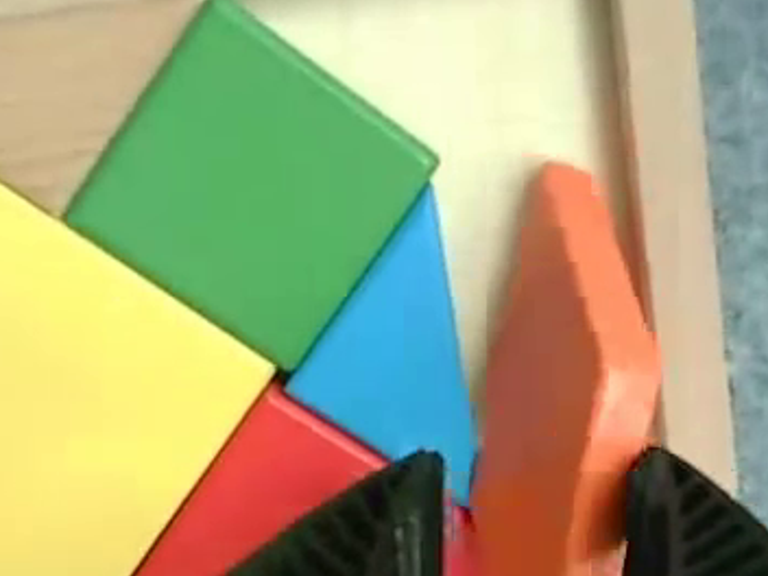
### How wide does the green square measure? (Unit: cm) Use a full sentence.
The green square has a width of 3.5 cm.

